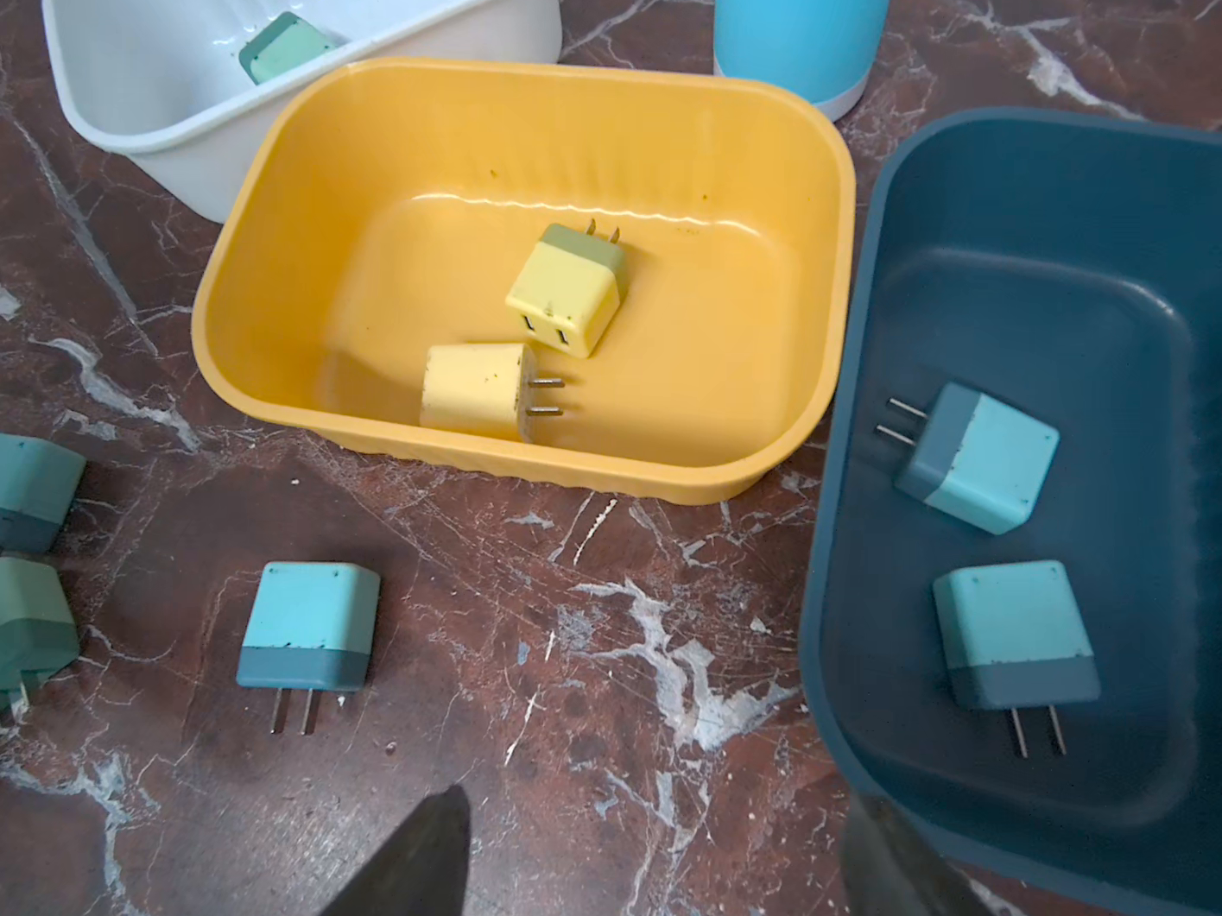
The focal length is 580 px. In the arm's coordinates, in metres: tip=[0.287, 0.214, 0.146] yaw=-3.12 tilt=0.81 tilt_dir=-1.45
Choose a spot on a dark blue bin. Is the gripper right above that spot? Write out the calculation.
Dark blue bin: at (1133, 277)
Going straight down, the gripper lands at: (688, 755)
Offset right in the image ≈ 0.200 m
Offset up in the image ≈ 0.187 m
Image right, in the arm's axes = (cos(yaw), sin(yaw)) = (cos(-3.12), sin(-3.12)) = (-1.000, -0.022)
Image up, in the arm's axes = (-sin(yaw), cos(yaw)) = (0.022, -1.000)
Move = offset right × image right + offset up × image up = 0.200 × (-1.000, -0.022) + 0.187 × (0.022, -1.000) = (-0.196, -0.191) m
Target = tip + move = (0.287, 0.214) + (-0.196, -0.191) = (0.091, 0.023) m
Distance to move = √((-0.196)² + (-0.191)²) = 0.274 m
Lined up (within 0.02 m)? 0.274 ≥ 0.02, so no
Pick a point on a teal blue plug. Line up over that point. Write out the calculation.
Teal blue plug: at (310, 629)
Going straight down, the gripper lands at: (688, 755)
Offset right in the image ≈ -0.144 m
Offset up in the image ≈ 0.041 m
Image right, in the arm's axes = (cos(yaw), sin(yaw)) = (cos(-3.12), sin(-3.12)) = (-1.000, -0.022)
Image up, in the arm's axes = (-sin(yaw), cos(yaw)) = (0.022, -1.000)
Move = offset right × image right + offset up × image up = -0.144 × (-1.000, -0.022) + 0.041 × (0.022, -1.000) = (0.145, -0.038) m
Target = tip + move = (0.287, 0.214) + (0.145, -0.038) = (0.432, 0.176) m
Distance to move = √(0.145² + (-0.038)²) = 0.150 m
Lined up already (within 0.02 m)? 0.150 ≥ 0.02, so no
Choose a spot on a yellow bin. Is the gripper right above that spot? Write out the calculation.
Yellow bin: at (420, 166)
Going straight down, the gripper lands at: (688, 755)
Offset right in the image ≈ -0.132 m
Offset up in the image ≈ 0.255 m
Image right, in the arm's axes = (cos(yaw), sin(yaw)) = (cos(-3.12), sin(-3.12)) = (-1.000, -0.022)
Image up, in the arm's axes = (-sin(yaw), cos(yaw)) = (0.022, -1.000)
Move = offset right × image right + offset up × image up = -0.132 × (-1.000, -0.022) + 0.255 × (0.022, -1.000) = (0.138, -0.252) m
Target = tip + move = (0.287, 0.214) + (0.138, -0.252) = (0.425, -0.038) m
Distance to move = √(0.138² + (-0.252)²) = 0.287 m
Lined up (within 0.02 m)? 0.287 ≥ 0.02, so no
